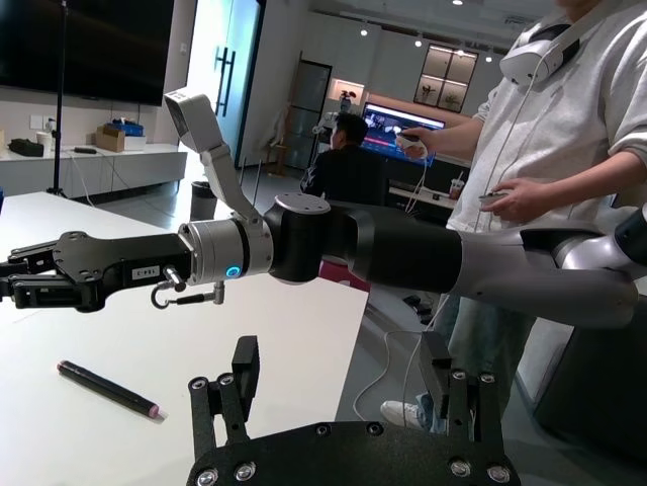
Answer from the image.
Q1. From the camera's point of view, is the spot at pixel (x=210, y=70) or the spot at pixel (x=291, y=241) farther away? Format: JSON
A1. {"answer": "spot at pixel (x=210, y=70)"}

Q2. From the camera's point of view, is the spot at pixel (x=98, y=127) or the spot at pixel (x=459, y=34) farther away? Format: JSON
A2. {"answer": "spot at pixel (x=459, y=34)"}

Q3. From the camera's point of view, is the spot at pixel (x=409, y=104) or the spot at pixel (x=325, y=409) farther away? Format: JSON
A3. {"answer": "spot at pixel (x=409, y=104)"}

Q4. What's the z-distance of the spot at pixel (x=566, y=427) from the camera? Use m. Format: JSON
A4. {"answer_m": 1.63}

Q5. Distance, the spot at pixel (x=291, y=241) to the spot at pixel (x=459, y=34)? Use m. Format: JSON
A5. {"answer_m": 5.98}

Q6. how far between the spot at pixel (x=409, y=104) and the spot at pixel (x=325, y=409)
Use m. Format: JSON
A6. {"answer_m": 5.67}

